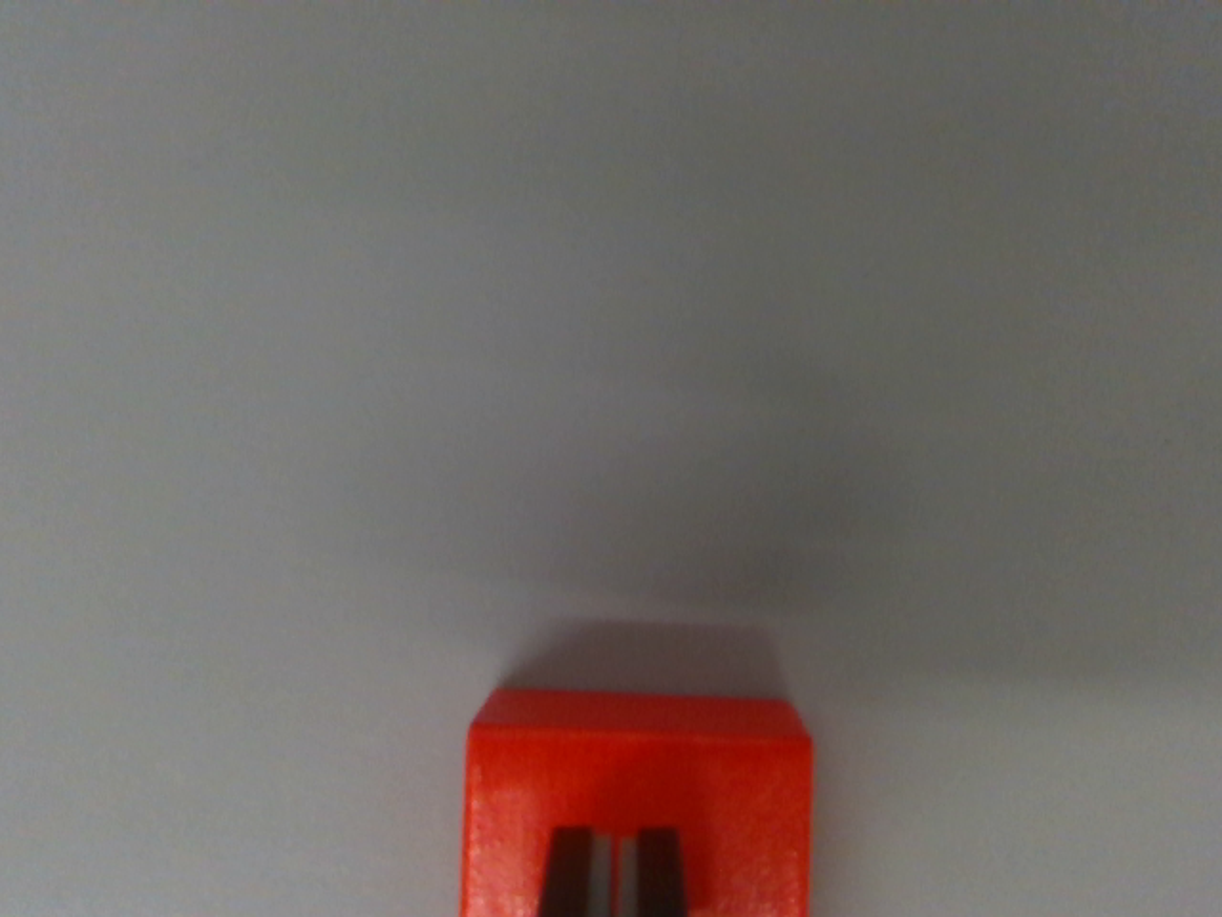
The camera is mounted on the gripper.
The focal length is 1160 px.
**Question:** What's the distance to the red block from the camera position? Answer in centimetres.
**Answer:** around 14.5 cm

